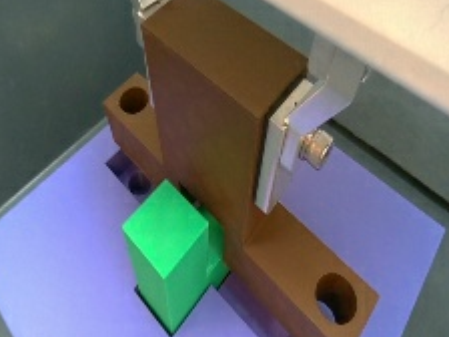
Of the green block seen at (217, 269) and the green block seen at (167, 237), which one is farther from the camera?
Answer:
the green block seen at (217, 269)
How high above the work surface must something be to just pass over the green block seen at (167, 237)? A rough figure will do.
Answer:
~4 in
